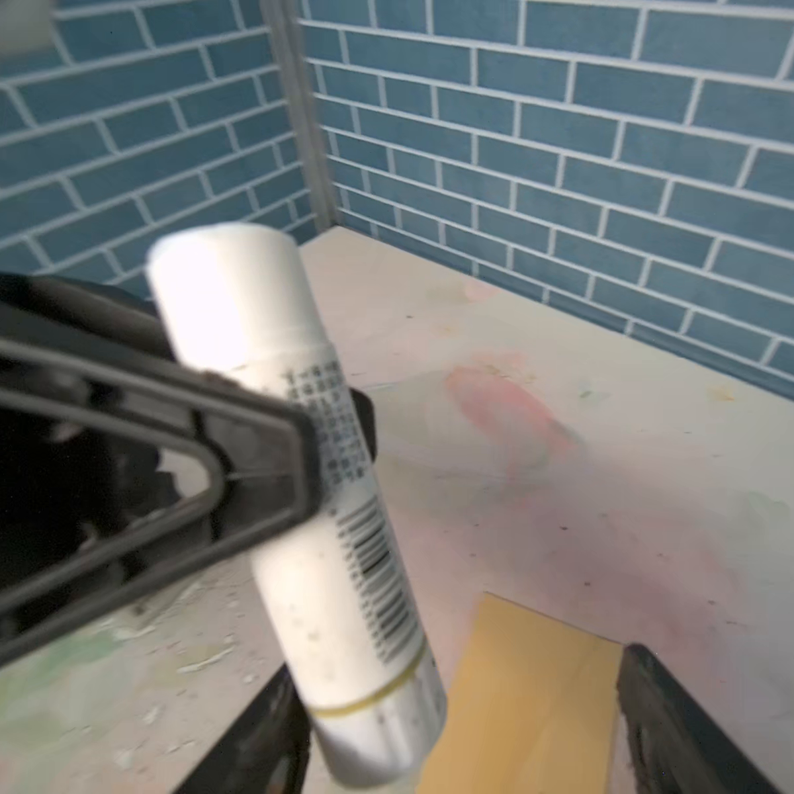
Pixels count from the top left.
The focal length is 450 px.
**A speaker who always confuses left and right asks for 'the left one' of the barcode at (360, 527) and the white glue stick at (223, 274) in this picture. Which do they actually want, the barcode at (360, 527) or the white glue stick at (223, 274)?**
The barcode

**Does moving the white glue stick at (223, 274) a short way to the left in the image take it farther from the barcode at (360, 527)?**
Yes

